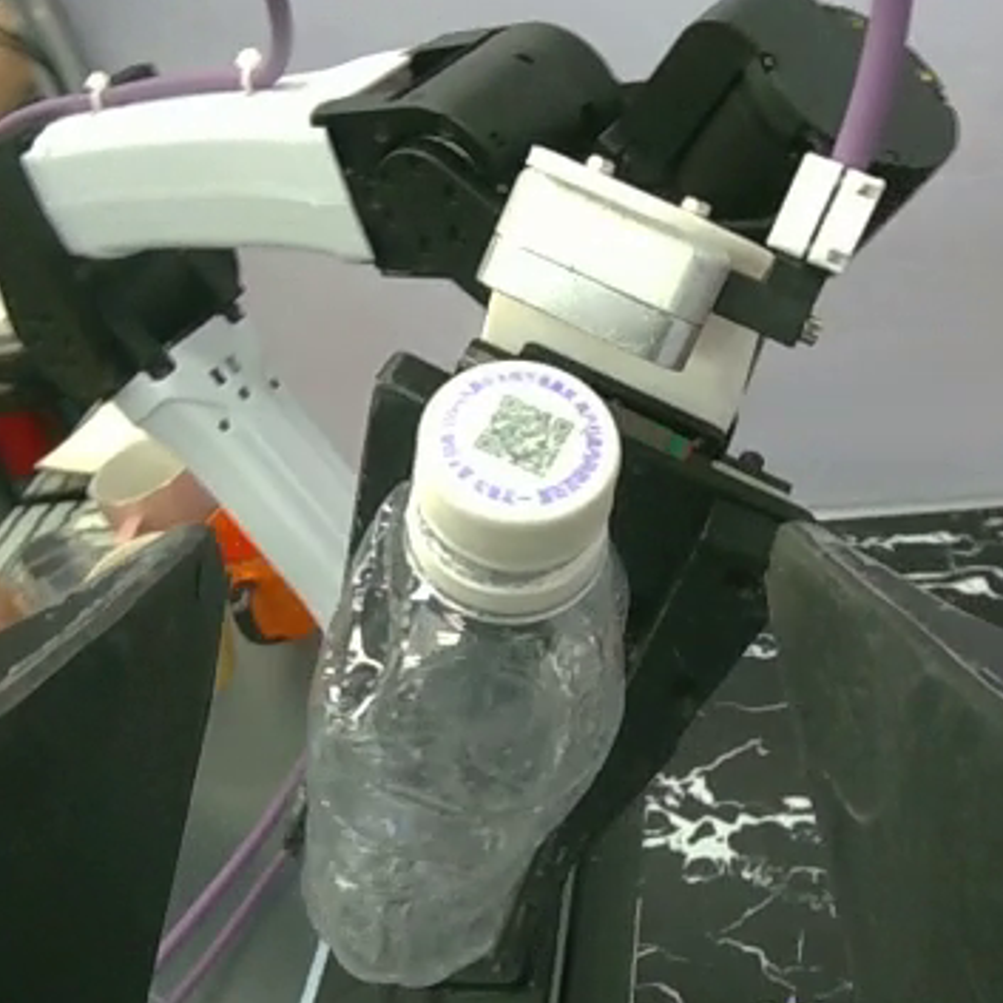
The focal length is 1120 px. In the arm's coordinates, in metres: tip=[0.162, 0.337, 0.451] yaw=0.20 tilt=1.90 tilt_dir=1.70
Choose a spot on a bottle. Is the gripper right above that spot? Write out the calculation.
Bottle: at (467, 694)
Where the gripper would land: (486, 540)
Offset right in the picture ≈ -0.012 m
Offset up in the picture ≈ 0.012 m, after correcting for the viewing angle (in raw pixels, the point is below the landing spot)
Picture right, in the arm's axes = (cos(yaw), sin(yaw)) = (cos(0.20), sin(0.20)) = (0.980, 0.199)
Picture up, in the arm's axes = (-sin(yaw), cos(yaw)) = (-0.199, 0.980)
Move = offset right × picture right + offset up × picture up = -0.012 × (0.980, 0.199) + 0.012 × (-0.199, 0.980) = (-0.014, 0.009) m
Goal = tip + move = (0.162, 0.337) + (-0.014, 0.009) = (0.148, 0.346) m
Distance to move = √((-0.014)² + 0.009²) = 0.017 m
Lined up (within 0.02 m)? 0.017 < 0.02, so yes
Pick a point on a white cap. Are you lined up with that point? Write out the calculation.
White cap: at (518, 456)
Where the gripper would land: (486, 540)
Offset right in the picture ≈ 0.007 m
Offset up in the picture ≈ 0.012 m
Picture right, in the arm's axes = (cos(yaw), sin(yaw)) = (cos(0.20), sin(0.20)) = (0.980, 0.199)
Picture up, in the arm's axes = (-sin(yaw), cos(yaw)) = (-0.199, 0.980)
Move = offset right × picture right + offset up × picture up = 0.007 × (0.980, 0.199) + 0.012 × (-0.199, 0.980) = (0.004, 0.013) m
Goal = tip + move = (0.162, 0.337) + (0.004, 0.013) = (0.166, 0.350) m
Distance to move = √(0.004² + 0.013²) = 0.014 m
Lined up (within 0.02 m)? 0.014 < 0.02, so yes
